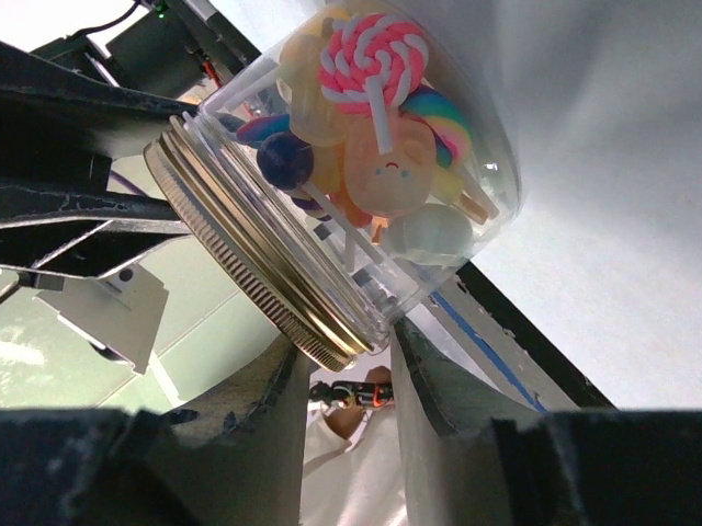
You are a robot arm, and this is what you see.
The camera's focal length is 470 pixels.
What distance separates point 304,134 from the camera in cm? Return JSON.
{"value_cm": 10.4}
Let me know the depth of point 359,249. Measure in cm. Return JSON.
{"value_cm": 10.6}
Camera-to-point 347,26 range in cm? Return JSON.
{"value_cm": 10.9}
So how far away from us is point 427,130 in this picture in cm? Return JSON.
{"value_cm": 10.3}
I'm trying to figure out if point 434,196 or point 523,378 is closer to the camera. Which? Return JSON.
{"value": "point 434,196"}
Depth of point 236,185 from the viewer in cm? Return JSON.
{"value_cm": 10.1}
